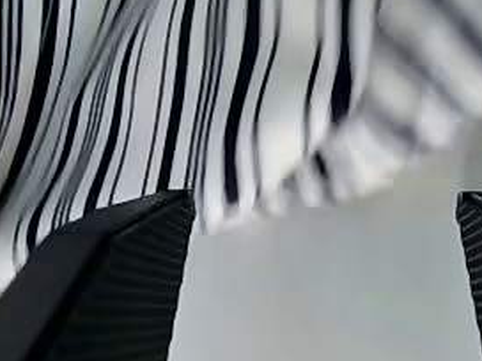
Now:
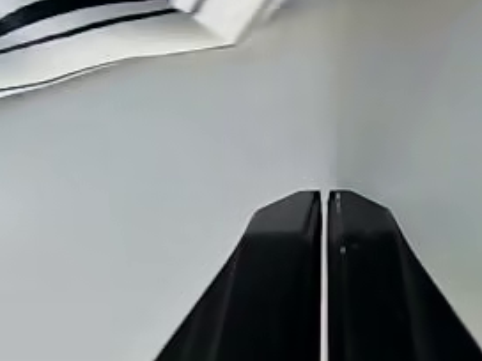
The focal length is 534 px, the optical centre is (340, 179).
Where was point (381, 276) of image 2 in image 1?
on the gripper
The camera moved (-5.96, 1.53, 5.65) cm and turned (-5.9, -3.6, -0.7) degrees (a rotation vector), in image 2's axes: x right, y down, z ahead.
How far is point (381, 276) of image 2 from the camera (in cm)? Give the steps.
In image 1: it moves with the camera, so can't triangulate
Depth ≈ 6.7 cm
